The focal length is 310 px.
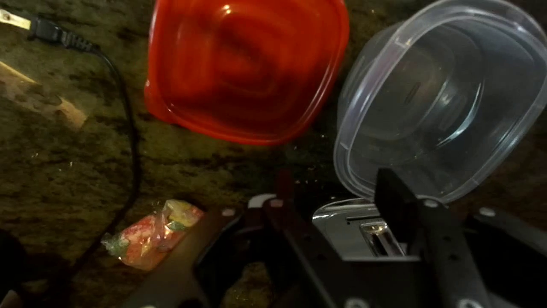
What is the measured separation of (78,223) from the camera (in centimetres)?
33.4

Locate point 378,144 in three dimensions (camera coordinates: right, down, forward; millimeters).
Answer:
(108, -12, 332)

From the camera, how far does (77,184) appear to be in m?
0.309

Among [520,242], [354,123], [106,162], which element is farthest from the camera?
[106,162]

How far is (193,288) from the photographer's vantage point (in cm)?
8.4

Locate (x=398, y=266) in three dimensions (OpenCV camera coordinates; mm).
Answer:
(37, 33, 94)

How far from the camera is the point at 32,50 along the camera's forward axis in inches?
9.40

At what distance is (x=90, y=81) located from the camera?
0.259 meters

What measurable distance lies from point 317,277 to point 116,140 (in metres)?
0.270

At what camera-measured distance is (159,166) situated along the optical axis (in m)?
0.316

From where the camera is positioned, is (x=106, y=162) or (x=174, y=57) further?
(x=106, y=162)

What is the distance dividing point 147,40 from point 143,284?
0.219 meters

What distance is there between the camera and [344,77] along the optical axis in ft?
0.984

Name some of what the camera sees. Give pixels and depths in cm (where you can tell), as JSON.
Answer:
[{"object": "clear container", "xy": [372, 98]}, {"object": "red lid", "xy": [247, 73], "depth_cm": 27.4}]

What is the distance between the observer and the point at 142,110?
0.920 ft

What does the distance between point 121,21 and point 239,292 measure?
37.8 cm

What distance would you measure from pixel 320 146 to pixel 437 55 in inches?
5.48

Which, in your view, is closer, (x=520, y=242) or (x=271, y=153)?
(x=520, y=242)
